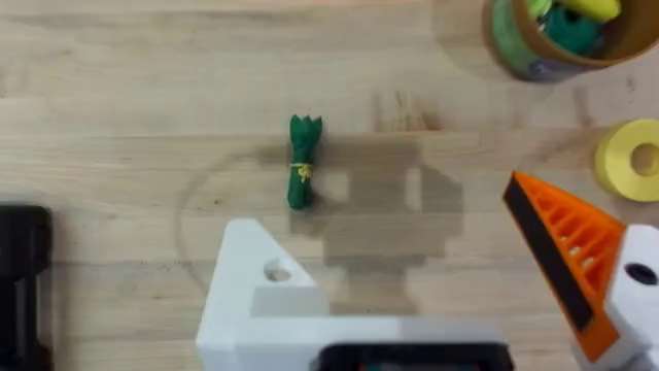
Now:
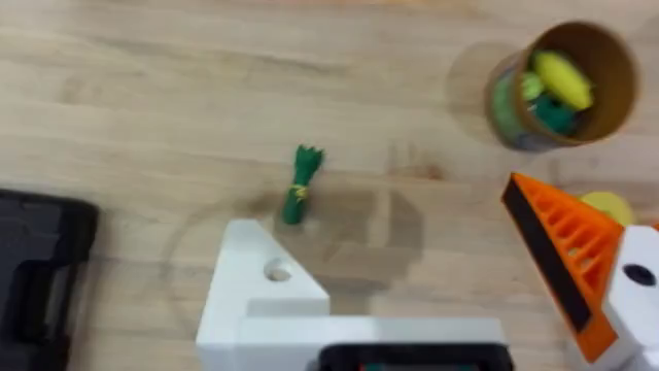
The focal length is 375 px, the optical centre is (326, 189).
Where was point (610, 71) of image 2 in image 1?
out of view
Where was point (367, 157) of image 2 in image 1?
[346, 114]
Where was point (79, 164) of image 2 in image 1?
[24, 163]
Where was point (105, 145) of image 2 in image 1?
[48, 139]
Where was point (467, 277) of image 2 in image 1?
[478, 241]
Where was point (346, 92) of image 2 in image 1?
[314, 38]
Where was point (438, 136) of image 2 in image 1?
[430, 78]
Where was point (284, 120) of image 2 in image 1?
[245, 82]
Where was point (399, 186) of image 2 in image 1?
[388, 144]
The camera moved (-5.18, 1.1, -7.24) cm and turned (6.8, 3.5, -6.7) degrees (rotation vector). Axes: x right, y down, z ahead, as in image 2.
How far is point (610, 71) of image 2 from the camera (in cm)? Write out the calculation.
Same point in image 1: out of view, so can't triangulate
Depth ≈ 46.7 cm
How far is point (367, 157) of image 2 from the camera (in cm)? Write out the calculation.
Same point in image 1: (346, 114)
Lens distortion: small
Without the rotation = (346, 114) rotated by (-6.8, -3.5, 6.7) degrees = (329, 161)
Shift in x = 329 - 367 = -38 px
Pixels from centre = 329 - 326 = 3 px
Depth = (focal length * move right - pixels from centre * move ahead) / shift = (375 * (-5.18) - 3 * (-7.24)) / (-38) = (-1942.5 - (-21.72)) / (-38) = -1920.78 / (-38) = 50.5 cm
